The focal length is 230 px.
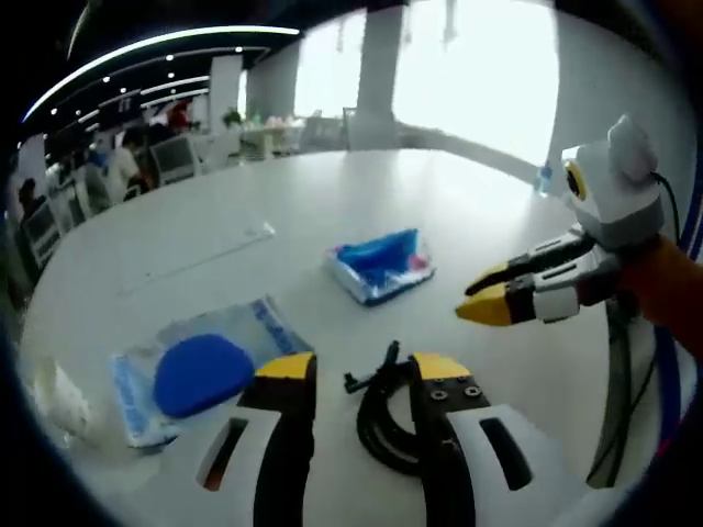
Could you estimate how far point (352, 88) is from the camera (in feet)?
8.468

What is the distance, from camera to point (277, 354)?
7.54 inches

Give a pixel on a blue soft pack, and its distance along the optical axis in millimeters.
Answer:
(381, 261), 304 millimeters

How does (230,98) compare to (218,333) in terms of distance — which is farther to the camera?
(230,98)

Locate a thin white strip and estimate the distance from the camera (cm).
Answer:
(200, 257), 30.6 cm

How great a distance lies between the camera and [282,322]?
0.208 m

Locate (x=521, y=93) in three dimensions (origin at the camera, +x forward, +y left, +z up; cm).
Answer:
(123.1, -134.4, 137.4)

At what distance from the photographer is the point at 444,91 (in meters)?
1.761

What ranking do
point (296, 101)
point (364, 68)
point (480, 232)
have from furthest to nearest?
1. point (296, 101)
2. point (364, 68)
3. point (480, 232)

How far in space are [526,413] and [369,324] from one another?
20.3 cm

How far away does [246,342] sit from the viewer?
0.199 meters

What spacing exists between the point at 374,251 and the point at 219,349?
213 mm

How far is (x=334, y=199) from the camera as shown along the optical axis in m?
0.529

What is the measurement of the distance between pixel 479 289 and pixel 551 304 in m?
0.081

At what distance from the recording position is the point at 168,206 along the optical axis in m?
0.459

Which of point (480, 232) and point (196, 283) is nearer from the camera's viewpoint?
point (196, 283)

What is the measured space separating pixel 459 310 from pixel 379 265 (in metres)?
0.150

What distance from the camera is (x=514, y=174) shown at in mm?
1552

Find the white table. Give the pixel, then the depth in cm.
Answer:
(330, 198), 53.1 cm

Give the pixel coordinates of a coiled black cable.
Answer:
[382, 423]

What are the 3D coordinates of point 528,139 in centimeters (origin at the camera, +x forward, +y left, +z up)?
(137.7, -139.5, 97.8)
